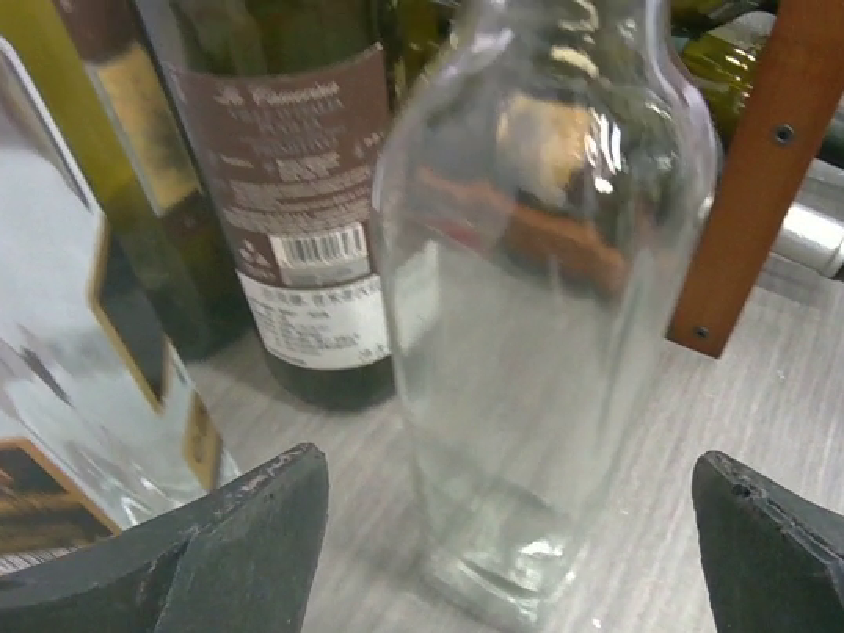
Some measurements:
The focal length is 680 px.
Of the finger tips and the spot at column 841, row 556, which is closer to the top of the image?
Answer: the finger tips
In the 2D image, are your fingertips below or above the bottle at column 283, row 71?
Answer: below
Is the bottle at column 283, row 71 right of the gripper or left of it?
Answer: left
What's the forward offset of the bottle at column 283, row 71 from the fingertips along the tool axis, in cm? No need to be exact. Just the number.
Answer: 9
